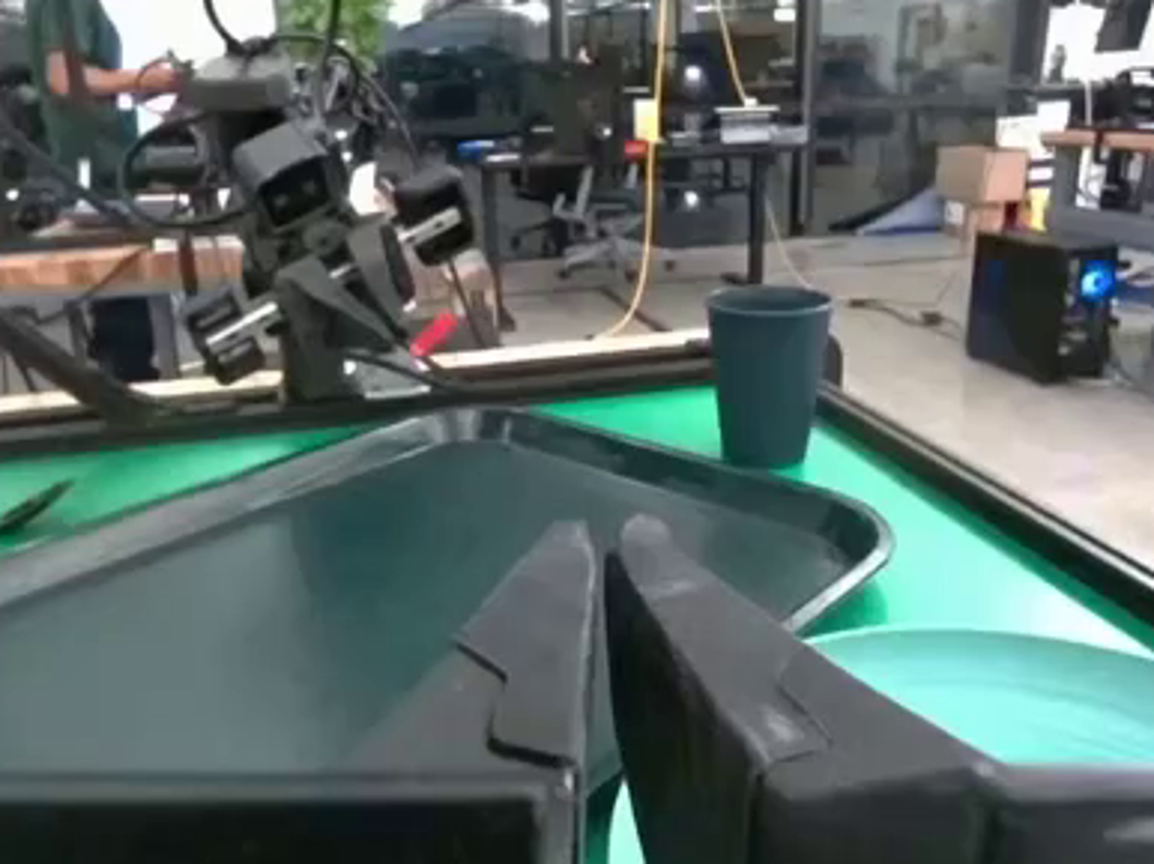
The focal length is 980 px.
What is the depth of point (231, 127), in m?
0.583
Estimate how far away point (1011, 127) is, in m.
4.597
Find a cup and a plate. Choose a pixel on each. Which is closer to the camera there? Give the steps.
Cup: at (763, 315), depth ≈ 60.0 cm
Plate: at (1050, 701), depth ≈ 36.6 cm
Compare the depths: 36.6 < 60.0
Closer: plate
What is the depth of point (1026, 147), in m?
4.528
